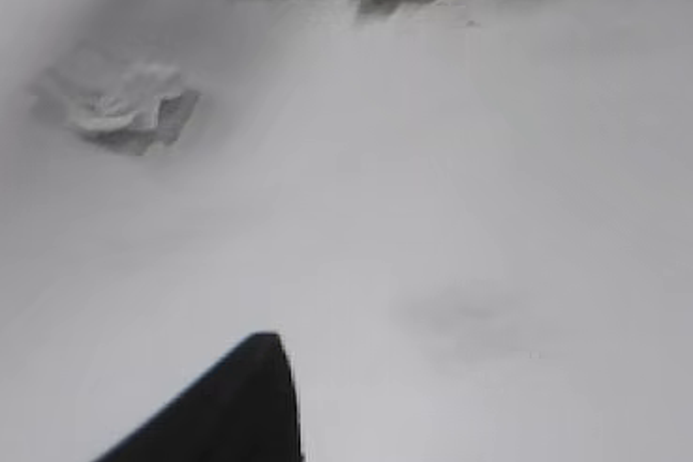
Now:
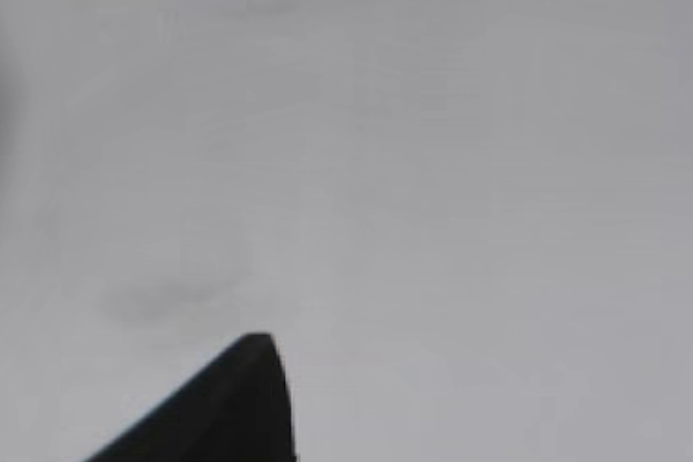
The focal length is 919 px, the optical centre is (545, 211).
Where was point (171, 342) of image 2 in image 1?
[449, 358]
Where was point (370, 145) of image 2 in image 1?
[663, 190]
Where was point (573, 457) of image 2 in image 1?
out of view
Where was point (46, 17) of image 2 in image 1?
[374, 44]
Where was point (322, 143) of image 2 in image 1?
[614, 182]
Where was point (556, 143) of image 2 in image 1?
out of view
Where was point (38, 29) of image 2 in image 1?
[366, 53]
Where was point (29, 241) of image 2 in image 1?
[332, 242]
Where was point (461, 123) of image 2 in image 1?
out of view
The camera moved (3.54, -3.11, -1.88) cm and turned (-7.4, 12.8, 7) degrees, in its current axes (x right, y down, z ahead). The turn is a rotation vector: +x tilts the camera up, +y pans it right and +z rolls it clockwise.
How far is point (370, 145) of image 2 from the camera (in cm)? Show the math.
Match in image 1: (663, 190)
Lens distortion: small
Corrected for the turn = (663, 190) rotated by (7.4, -12.8, -7) degrees = (446, 69)
Parallax in x = 446 − 370 = 76 px
Pixels from centre = 446 − 545 = -99 px
Depth = (focal length × move right − pixels from centre × move ahead) / parallax = (919 × 3.54 − (-99) × (-1.88)) / 76 = (3253.26 − 186.12) / 76 = 3067.14 / 76 = 40.4 cm
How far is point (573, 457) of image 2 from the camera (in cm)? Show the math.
Match in image 1: out of view, so can't triangulate
Depth ≈ 35.7 cm
